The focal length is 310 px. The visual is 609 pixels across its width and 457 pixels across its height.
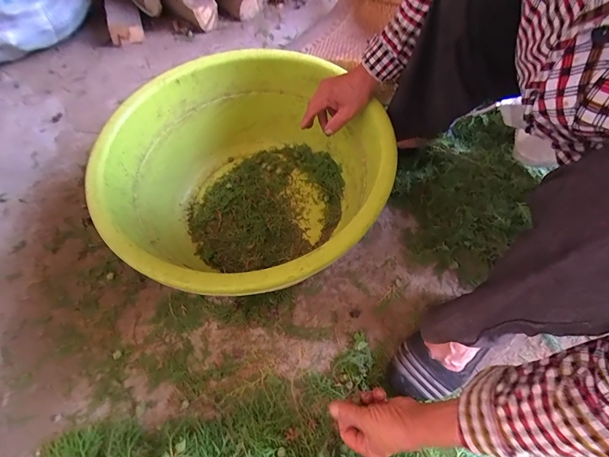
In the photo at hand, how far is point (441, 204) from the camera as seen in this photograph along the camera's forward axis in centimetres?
61.3

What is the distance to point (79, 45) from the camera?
3.040ft

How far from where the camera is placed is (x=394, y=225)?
0.619 m

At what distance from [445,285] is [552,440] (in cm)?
30.6

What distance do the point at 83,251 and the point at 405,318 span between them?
0.612m

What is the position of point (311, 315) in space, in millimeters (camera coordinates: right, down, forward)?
(12, 152, 541)

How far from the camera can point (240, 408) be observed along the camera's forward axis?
47.7 centimetres

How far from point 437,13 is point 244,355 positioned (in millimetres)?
551

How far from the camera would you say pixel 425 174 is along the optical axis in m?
0.627

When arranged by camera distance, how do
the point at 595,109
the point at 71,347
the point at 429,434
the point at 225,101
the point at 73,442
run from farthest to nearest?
the point at 225,101 > the point at 71,347 > the point at 73,442 > the point at 429,434 > the point at 595,109

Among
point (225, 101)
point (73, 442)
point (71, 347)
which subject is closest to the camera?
point (73, 442)

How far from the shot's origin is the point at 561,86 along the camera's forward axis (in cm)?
20.8

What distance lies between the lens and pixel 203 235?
23.58 inches

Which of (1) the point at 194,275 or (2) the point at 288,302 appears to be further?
(2) the point at 288,302

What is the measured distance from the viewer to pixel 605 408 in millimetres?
242

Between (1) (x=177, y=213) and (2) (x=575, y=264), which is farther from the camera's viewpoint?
(1) (x=177, y=213)

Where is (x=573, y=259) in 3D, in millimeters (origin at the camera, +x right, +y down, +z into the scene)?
(171, 20, 197)

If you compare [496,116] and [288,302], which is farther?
[496,116]

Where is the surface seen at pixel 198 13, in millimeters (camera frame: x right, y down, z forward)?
(-303, -616, 888)

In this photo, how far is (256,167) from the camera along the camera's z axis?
670 millimetres

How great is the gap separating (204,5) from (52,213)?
70.1 cm

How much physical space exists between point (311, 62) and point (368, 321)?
0.468 m

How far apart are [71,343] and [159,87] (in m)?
0.464
